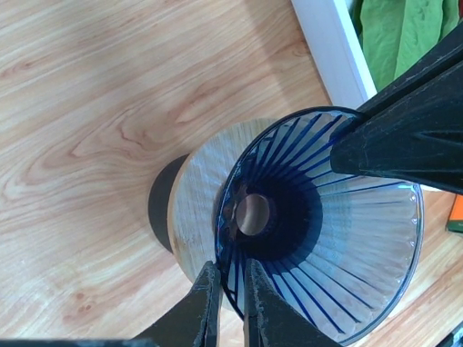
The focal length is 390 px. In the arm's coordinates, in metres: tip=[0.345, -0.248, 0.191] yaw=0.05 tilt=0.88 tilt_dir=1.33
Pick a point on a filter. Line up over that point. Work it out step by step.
Filter: at (327, 226)
Where the gripper would land: (202, 252)
Gap right in the picture ~ 0.061 m
Gap up in the picture ~ 0.013 m
Picture right, in the arm's axes = (cos(yaw), sin(yaw)) = (cos(0.05), sin(0.05)) = (0.999, 0.050)
Picture up, in the arm's axes = (-sin(yaw), cos(yaw)) = (-0.050, 0.999)
Move = gap right * picture right + gap up * picture up = 0.061 * (0.999, 0.050) + 0.013 * (-0.050, 0.999) = (0.060, 0.016) m
New position = tip + move = (0.345, -0.248) + (0.060, 0.016) = (0.405, -0.232) m
Length of the move = sqrt(0.060**2 + 0.016**2) = 0.062 m
Already lined up (within 0.02 m)? 0.062 >= 0.02, so no
